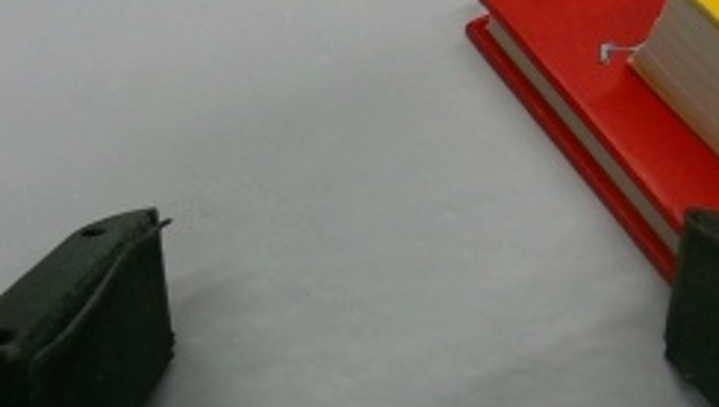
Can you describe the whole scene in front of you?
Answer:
Most of the view is a plain, pale grey-white surface. At the upper right lies a red book with a thick, yellow-topped book on it, both running out of the frame. Your dark gripper fingers show at the lower left and right edges, with nothing held between them.
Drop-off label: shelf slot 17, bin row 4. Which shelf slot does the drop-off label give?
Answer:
Shelf slot 17.
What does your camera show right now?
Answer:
Two dark gripper fingers are over a pale grey-white surface, with a red hardcover book at the right and another book with a bit of yellow cover resting on it.
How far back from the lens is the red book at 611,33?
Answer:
~117 millimeters
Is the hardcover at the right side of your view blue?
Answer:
No, the hardcover at the right is red.
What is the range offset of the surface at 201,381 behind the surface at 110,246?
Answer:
~22 millimeters
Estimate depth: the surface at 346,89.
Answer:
~125 millimeters
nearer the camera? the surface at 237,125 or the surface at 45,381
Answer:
The surface at 45,381
